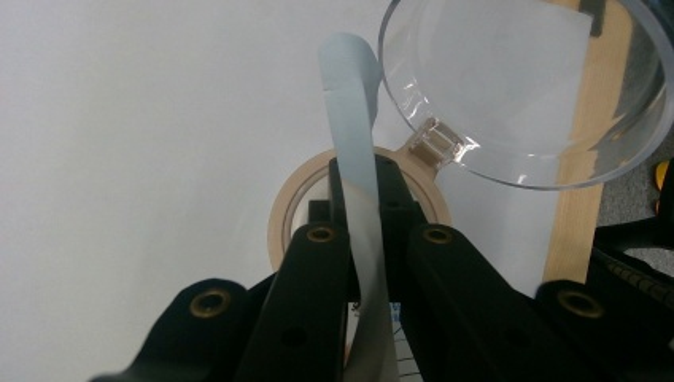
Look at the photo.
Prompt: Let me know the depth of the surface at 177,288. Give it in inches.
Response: 9.1

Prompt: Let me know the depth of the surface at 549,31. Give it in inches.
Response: 10.5

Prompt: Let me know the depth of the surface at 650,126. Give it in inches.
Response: 3.2

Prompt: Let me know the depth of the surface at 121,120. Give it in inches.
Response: 9.6

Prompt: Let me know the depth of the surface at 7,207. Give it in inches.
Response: 9.1

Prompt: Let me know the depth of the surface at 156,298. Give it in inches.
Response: 9.0

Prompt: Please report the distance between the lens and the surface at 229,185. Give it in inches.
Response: 9.5

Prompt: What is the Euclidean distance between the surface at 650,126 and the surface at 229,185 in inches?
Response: 8.6

